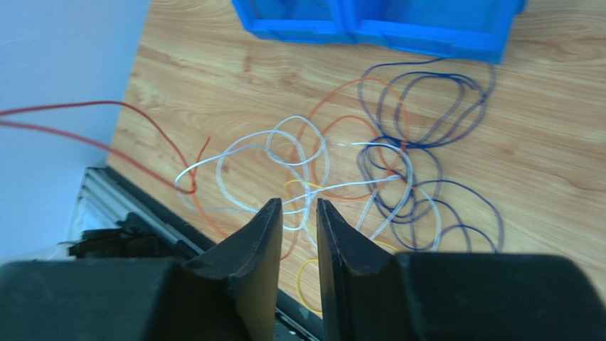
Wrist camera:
fingertips—the blue bin at pixel (286,20) distance? Reply in plain English.
Answer: Around 11.8in, I'd say.
